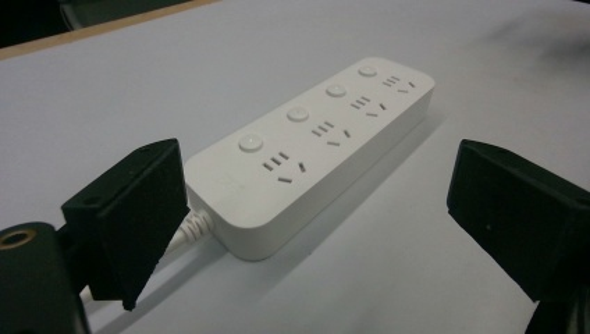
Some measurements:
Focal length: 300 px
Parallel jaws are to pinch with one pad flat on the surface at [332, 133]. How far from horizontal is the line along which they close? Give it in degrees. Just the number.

89

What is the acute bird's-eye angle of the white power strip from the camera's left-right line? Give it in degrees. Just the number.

45

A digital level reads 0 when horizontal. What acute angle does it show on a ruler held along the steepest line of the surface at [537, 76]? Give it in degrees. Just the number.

0

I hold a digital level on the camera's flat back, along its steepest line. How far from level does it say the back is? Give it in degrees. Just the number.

46

